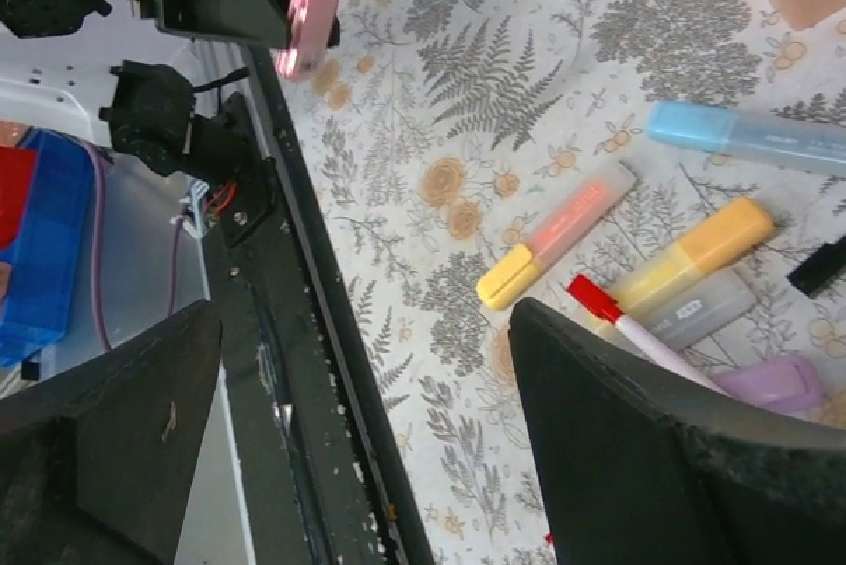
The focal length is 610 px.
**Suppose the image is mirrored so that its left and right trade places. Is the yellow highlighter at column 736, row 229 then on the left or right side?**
Left.

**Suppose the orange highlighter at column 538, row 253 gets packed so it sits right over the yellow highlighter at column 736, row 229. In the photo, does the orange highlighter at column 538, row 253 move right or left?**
Right.

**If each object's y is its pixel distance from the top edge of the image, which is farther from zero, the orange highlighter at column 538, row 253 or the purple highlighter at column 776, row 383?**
The purple highlighter.

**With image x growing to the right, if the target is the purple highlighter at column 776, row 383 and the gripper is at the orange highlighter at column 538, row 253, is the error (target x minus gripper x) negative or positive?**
Positive.

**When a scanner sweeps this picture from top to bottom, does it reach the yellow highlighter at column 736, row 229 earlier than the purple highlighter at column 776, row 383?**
Yes.

